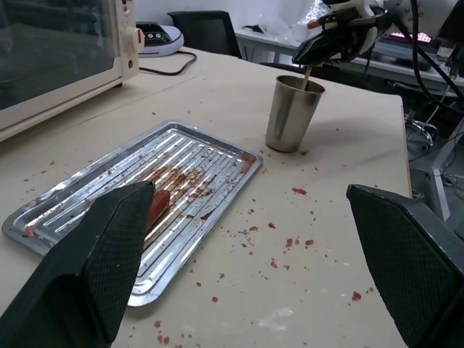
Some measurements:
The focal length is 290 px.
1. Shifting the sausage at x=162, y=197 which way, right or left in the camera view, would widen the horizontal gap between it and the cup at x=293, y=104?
Left
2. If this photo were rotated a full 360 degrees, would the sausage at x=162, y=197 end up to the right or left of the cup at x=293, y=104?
Left
